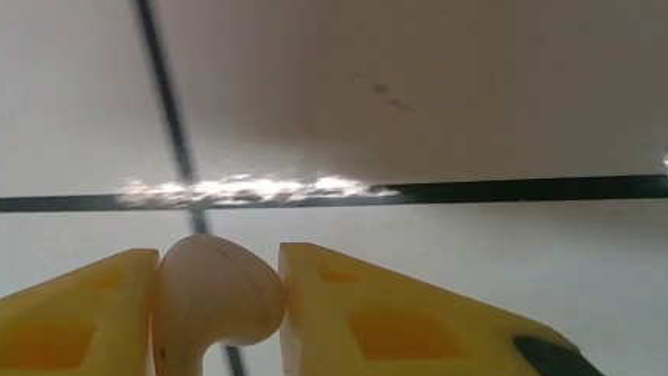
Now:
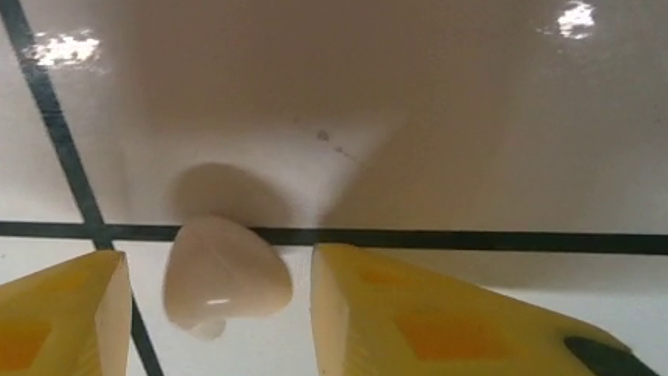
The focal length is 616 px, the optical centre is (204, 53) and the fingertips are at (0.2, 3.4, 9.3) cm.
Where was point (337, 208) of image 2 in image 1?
[392, 163]
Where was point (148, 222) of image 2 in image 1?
[237, 191]
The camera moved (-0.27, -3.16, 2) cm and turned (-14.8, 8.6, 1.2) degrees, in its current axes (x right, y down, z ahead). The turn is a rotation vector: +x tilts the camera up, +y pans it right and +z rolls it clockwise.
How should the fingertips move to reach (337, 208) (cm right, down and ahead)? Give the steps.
In image 1: (392, 163)
Lens distortion: small
Without the rotation = (392, 163) rotated by (14.8, -8.6, -1.2) degrees = (293, -1)
Disparity in y = -1 - 208 = -209 px
Pixels from centre = -1 - 53 = -54 px
Depth = (focal length · move down - pixels from centre · move ahead) / disparity = (616 · (-3.16) - (-54) · 2) / (-209) = (-1946.56 - (-108)) / (-209) = -1838.56 / (-209) = 8.8 cm
Right of the camera = (x - centre x) · depth / focal length = (337 - 204) · 8.8 / 616 = 1.9 cm
Down from the camera = (y - centre y) · depth / focal length = (208 - 53) · 8.8 / 616 = 2.2 cm
Offset = (right, down, depth) - fingertips = (1.9, 2.2, 8.8) - (0.2, 3.4, 9.3) = (1.7, -1.2, -0.5) cm
Between the fingers? maybe
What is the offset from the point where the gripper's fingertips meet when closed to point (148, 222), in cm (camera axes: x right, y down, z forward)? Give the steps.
In image 1: (237, 191)
Lens distortion: small
Without the rotation = (237, 191) rotated by (14.8, -8.6, -1.2) degrees = (145, 30)
Disparity in y = 30 - 222 = -192 px
Pixels from centre = 30 - 53 = -23 px
Depth = (focal length · move down - pixels from centre · move ahead) / disparity = (616 · (-3.16) - (-23) · 2) / (-192) = (-1946.56 - (-46)) / (-192) = -1900.56 / (-192) = 9.9 cm
Right of the camera = (x - centre x) · depth / focal length = (148 - 204) · 9.9 / 616 = -0.9 cm
Down from the camera = (y - centre y) · depth / focal length = (222 - 53) · 9.9 / 616 = 2.7 cm
Offset = (right, down, depth) - fingertips = (-0.9, 2.7, 9.9) - (0.2, 3.4, 9.3) = (-1.1, -0.7, 0.6) cm
Between the fingers? maybe
